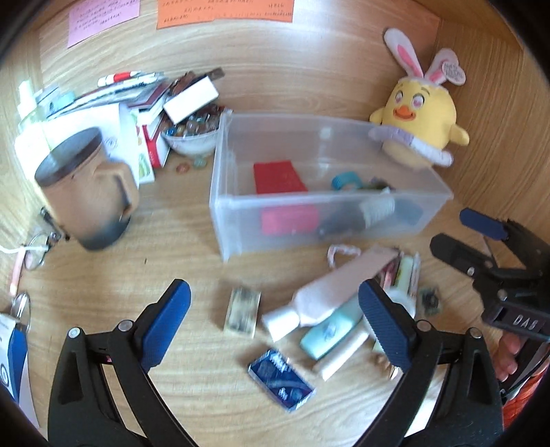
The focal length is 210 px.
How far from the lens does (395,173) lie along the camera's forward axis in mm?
283

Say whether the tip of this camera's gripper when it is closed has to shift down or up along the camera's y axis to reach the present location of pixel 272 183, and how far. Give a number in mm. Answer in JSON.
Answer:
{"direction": "up", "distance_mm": 80}

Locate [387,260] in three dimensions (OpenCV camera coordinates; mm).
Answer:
(111, 37, 185)

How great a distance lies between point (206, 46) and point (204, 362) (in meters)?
0.396

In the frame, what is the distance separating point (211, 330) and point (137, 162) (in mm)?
225

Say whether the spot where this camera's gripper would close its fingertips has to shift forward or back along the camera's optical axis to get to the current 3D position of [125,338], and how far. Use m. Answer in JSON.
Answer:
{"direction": "back", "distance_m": 0.076}

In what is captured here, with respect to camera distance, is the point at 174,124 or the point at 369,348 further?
the point at 174,124

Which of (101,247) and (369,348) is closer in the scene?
(369,348)

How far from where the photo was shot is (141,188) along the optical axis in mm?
252

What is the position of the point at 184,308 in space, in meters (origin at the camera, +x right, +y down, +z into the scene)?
(-0.048, 0.045, 0.097)

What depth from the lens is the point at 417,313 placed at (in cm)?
16.6

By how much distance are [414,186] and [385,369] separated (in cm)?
23.2

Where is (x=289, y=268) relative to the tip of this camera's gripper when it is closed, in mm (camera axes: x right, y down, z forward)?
(14, 8, 66)

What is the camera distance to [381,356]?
137 millimetres

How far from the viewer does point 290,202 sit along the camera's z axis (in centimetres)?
14.9

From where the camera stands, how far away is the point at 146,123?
0.684 ft

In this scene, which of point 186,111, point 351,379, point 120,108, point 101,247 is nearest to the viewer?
point 351,379

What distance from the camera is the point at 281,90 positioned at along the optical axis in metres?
0.315

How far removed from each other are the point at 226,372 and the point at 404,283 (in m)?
0.182

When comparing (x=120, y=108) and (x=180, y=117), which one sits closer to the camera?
(x=120, y=108)

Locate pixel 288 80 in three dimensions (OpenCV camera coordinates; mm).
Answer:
(24, -243, 303)

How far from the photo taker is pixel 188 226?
0.715 ft

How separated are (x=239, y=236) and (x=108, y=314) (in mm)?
155

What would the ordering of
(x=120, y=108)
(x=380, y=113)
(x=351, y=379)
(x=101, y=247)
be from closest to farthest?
1. (x=351, y=379)
2. (x=120, y=108)
3. (x=101, y=247)
4. (x=380, y=113)

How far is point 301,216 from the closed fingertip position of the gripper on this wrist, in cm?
5.8

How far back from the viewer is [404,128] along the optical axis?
27.6 cm

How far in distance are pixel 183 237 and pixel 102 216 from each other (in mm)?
93
